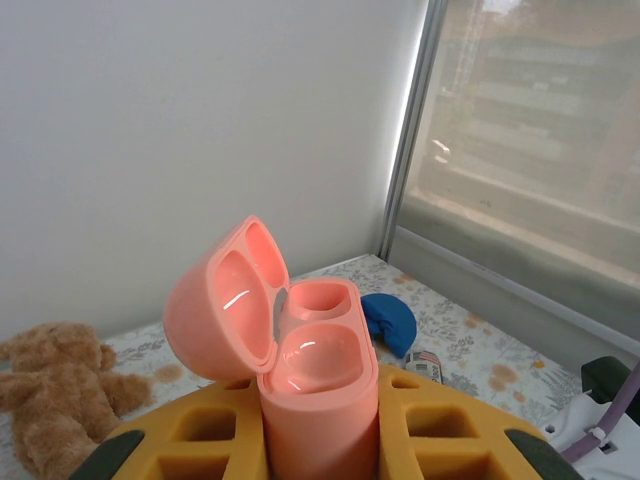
Query: Depth of the case at (x=320, y=399) from the viewer?
Result: I'd say 6.2 cm.
Query: Is the point at (x=97, y=18) nearer to the point the photo was taken from than the point at (x=510, y=221)?
Result: Yep.
Query: Tell me how far into the scene the point at (x=263, y=41) sits, measured from the camera.
Result: 68.0 cm from the camera.
Query: Guess how far the point at (x=19, y=120) is from the lens.
Result: The point at (x=19, y=120) sits about 50.9 cm away.
